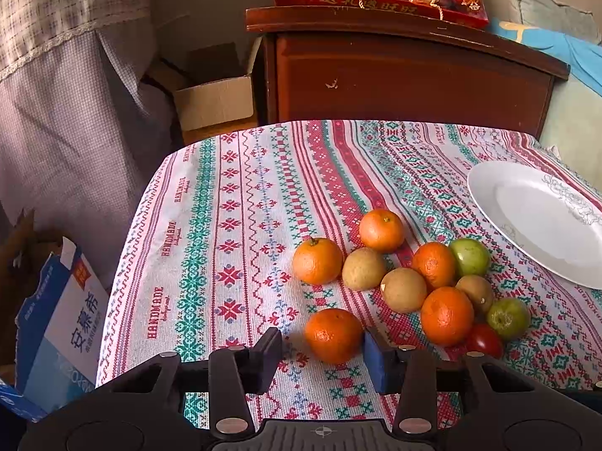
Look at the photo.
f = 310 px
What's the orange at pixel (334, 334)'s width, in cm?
roughly 2.8 cm

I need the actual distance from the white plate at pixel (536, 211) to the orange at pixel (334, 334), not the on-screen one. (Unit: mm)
roughly 263 mm

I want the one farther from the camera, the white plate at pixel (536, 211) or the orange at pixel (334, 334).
the white plate

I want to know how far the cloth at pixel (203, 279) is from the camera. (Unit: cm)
roughly 19.9 cm

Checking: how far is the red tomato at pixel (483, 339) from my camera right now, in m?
roughly 0.156 m

